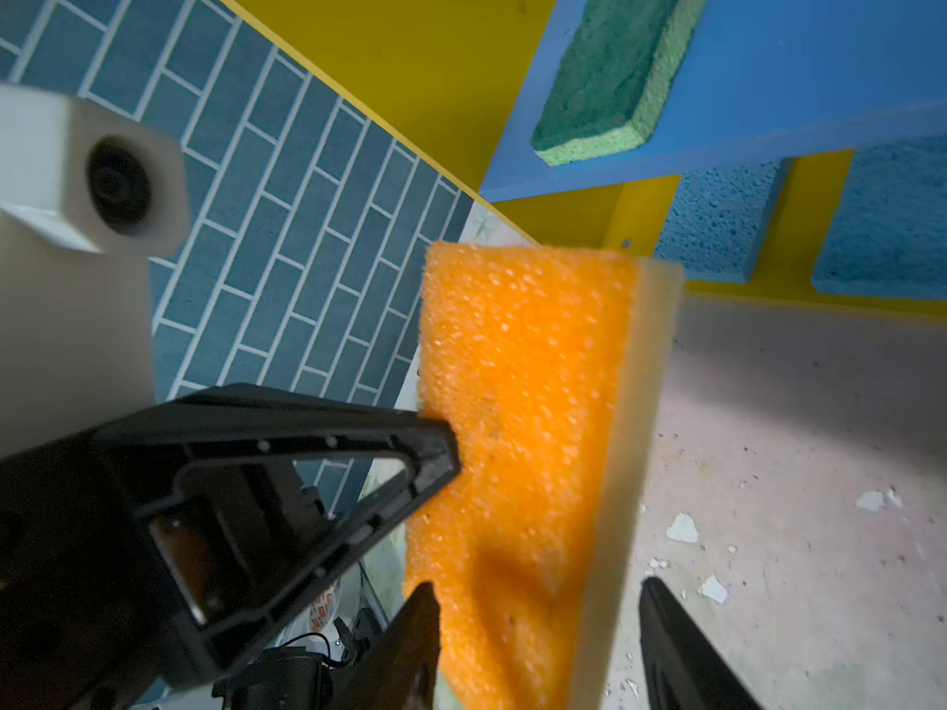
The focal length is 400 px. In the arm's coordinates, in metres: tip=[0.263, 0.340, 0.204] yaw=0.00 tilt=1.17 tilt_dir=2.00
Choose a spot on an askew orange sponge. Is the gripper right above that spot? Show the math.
Askew orange sponge: at (545, 326)
Spot straight below the gripper: (529, 600)
Error right in the image ≈ 0.033 m
Error up in the image ≈ 0.042 m
Image right, in the arm's axes = (cos(yaw), sin(yaw)) = (cos(0.00), sin(0.00)) = (1.000, 0.000)
Image up, in the arm's axes = (-sin(yaw), cos(yaw)) = (0.000, 1.000)
Move = error right × image right + error up × image up = 0.033 × (1.000, 0.000) + 0.042 × (0.000, 1.000) = (0.033, 0.042) m
Target = tip + move = (0.263, 0.340) + (0.033, 0.042) = (0.296, 0.382) m
Length of the move = √(0.033² + 0.042²) = 0.053 m
Lined up (within 0.02 m)? 0.053 ≥ 0.02, so no
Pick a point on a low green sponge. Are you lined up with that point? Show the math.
Low green sponge: at (620, 63)
Spot straight below the gripper: (529, 600)
Error right in the image ≈ 0.041 m
Error up in the image ≈ 0.205 m
Image right, in the arm's axes = (cos(yaw), sin(yaw)) = (cos(0.00), sin(0.00)) = (1.000, 0.000)
Image up, in the arm's axes = (-sin(yaw), cos(yaw)) = (0.000, 1.000)
Move = error right × image right + error up × image up = 0.041 × (1.000, 0.000) + 0.205 × (0.000, 1.000) = (0.041, 0.205) m
Target = tip + move = (0.263, 0.340) + (0.041, 0.205) = (0.304, 0.545) m
Length of the move = √(0.041² + 0.205²) = 0.209 m
Lined up (within 0.02 m)? 0.209 ≥ 0.02, so no
